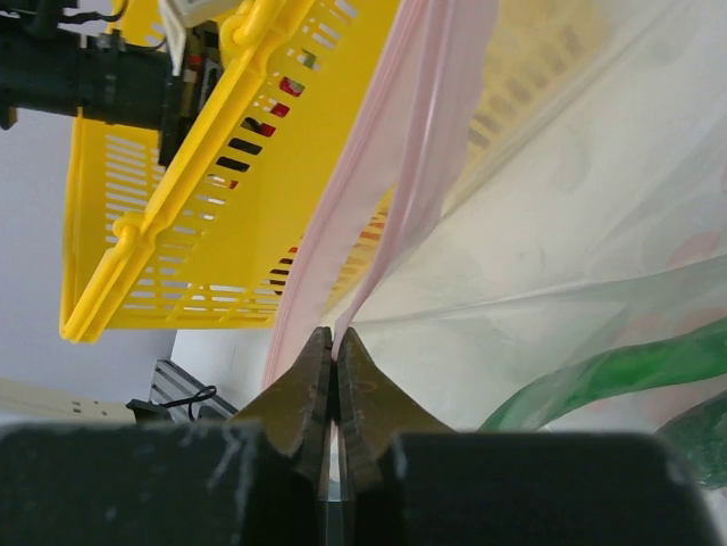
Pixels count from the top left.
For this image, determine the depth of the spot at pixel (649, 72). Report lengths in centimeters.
33.0cm
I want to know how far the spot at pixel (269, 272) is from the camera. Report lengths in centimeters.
42.0cm
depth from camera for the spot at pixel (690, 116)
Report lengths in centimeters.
30.8cm
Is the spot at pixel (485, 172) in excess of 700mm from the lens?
no
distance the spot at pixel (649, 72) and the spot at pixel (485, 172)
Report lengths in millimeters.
129mm
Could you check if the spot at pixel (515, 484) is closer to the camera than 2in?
yes
